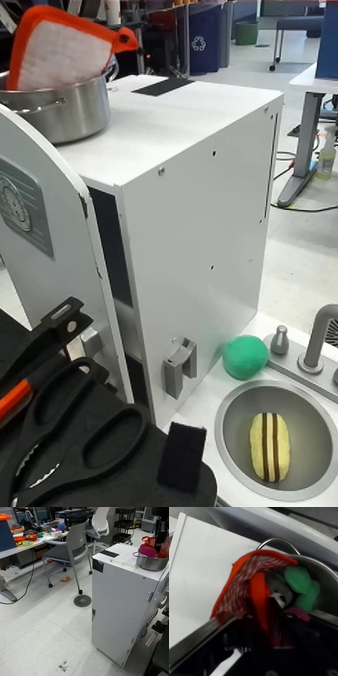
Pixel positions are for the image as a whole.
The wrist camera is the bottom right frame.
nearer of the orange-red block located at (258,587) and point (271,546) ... The orange-red block located at (258,587).
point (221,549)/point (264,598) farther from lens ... Point (221,549).
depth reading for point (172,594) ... 230 millimetres.
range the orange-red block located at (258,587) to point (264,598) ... 13 millimetres.
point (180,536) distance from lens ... 218 millimetres.
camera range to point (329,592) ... 204 millimetres.
